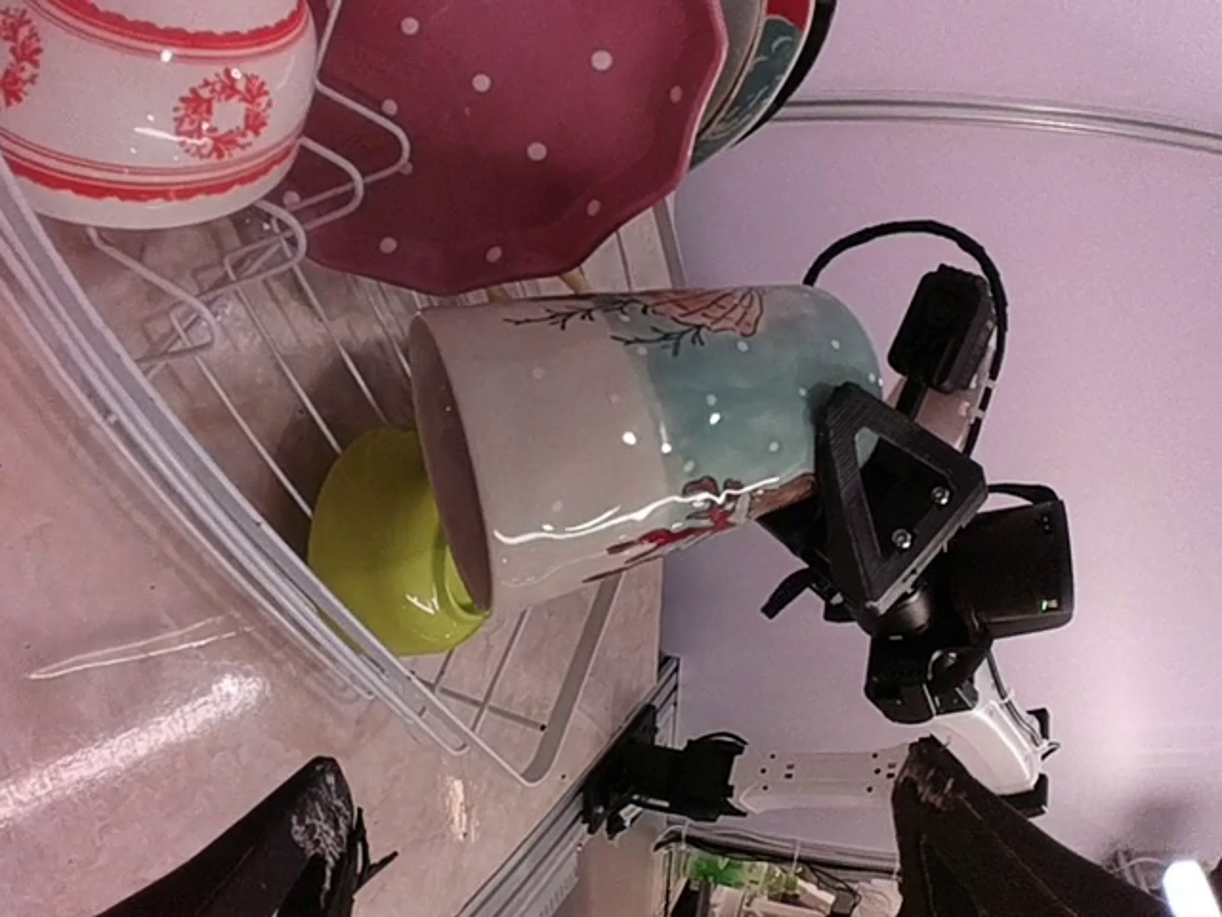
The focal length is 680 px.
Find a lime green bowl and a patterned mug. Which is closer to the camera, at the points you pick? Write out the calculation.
Lime green bowl: pixel (379, 553), depth ~ 25.7 cm
Patterned mug: pixel (604, 430), depth ~ 16.6 cm
Depths: 16.6 < 25.7
Answer: patterned mug
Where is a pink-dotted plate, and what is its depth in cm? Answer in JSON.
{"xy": [548, 113], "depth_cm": 20.4}
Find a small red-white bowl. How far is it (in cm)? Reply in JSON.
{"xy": [155, 113], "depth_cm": 10.2}
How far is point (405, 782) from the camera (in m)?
0.36
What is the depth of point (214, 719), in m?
0.24
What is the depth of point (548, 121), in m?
0.21
